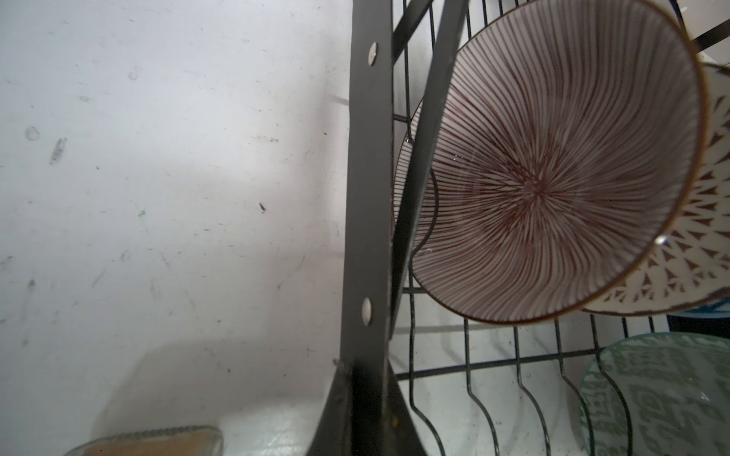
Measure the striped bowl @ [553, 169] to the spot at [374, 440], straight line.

about 0.122 m

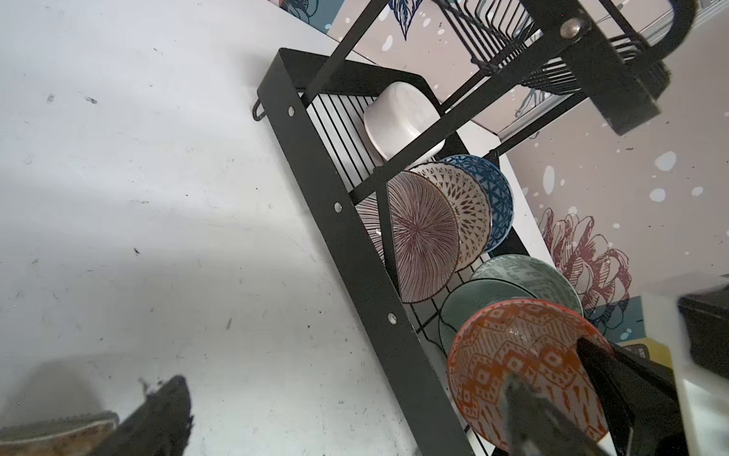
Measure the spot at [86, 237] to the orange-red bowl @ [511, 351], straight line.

about 0.326 m

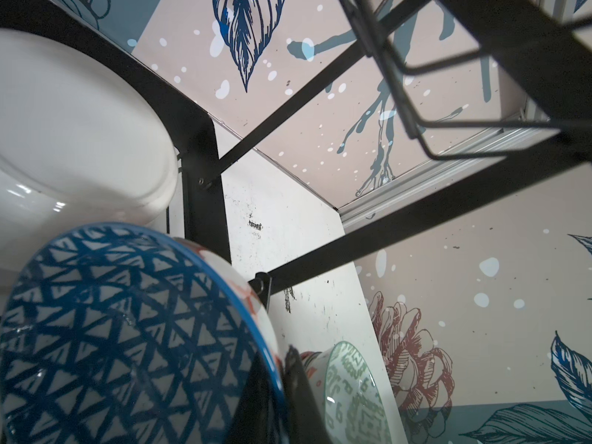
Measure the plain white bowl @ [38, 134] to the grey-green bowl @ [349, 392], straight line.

about 0.279 m

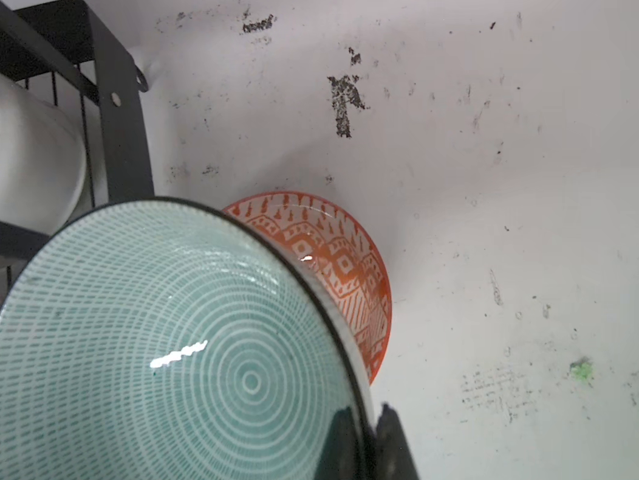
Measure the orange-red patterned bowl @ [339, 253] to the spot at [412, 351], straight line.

about 0.082 m

